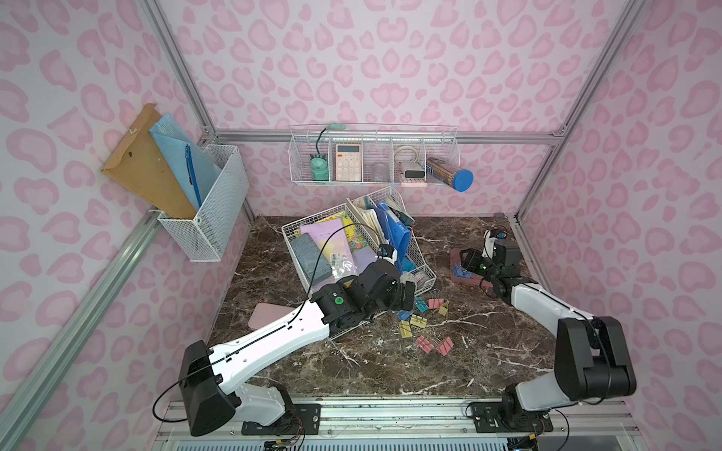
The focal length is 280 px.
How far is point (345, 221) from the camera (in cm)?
93.3
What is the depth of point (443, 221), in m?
1.220
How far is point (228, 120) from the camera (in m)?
0.936
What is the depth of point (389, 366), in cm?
83.8
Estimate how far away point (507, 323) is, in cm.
92.2
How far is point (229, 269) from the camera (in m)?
1.114
